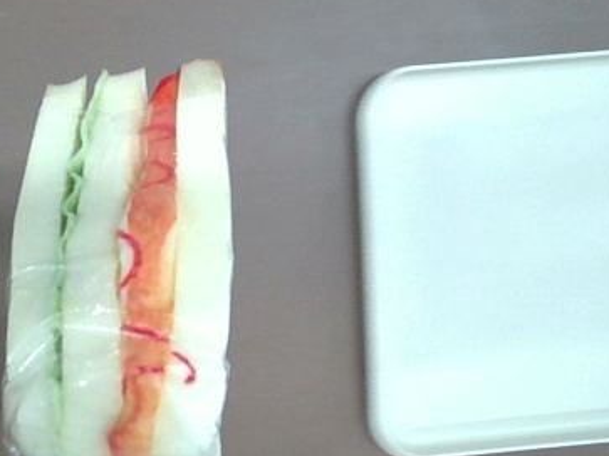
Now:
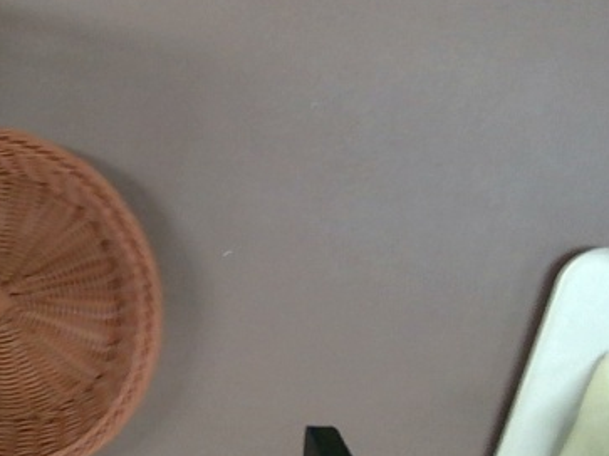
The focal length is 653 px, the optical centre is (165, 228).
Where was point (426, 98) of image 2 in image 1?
out of view
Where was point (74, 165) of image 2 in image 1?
out of view
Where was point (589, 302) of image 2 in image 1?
[403, 137]
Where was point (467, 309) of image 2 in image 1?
[270, 196]
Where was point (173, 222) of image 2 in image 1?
out of view
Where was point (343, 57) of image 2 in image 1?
out of view
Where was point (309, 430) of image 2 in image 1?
on the gripper
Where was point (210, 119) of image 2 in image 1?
out of view
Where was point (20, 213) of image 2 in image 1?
out of view
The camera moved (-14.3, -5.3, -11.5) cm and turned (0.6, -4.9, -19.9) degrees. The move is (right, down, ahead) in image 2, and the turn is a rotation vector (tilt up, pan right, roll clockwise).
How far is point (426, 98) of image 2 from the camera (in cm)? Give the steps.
Match in image 1: out of view, so can't triangulate
Estimated depth ≈ 52.2 cm
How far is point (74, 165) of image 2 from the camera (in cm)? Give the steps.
Match in image 1: out of view, so can't triangulate
Estimated depth ≈ 49.8 cm
